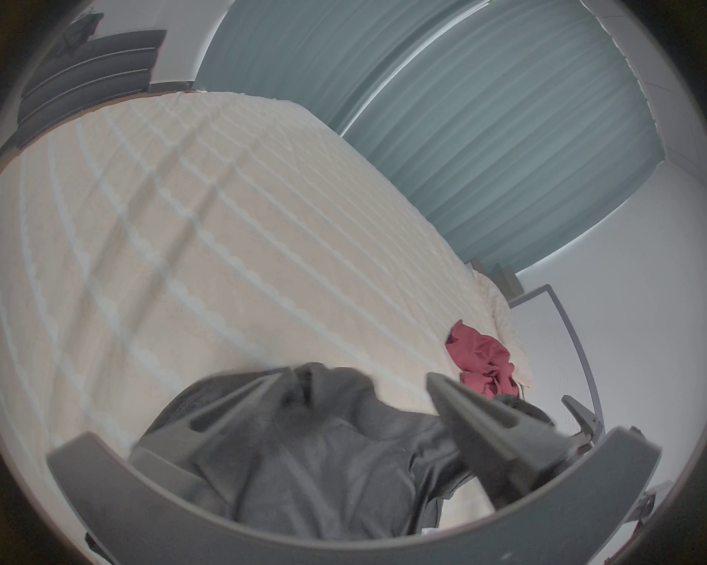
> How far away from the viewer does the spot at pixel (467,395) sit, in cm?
6.5 cm.
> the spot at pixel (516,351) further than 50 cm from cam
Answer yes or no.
Yes.
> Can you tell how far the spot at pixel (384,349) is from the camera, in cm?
32.1 cm.
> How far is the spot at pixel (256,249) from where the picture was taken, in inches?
10.1 in.
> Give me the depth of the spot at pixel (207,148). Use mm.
269 mm.
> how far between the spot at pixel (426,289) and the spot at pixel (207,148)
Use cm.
64.5 cm.
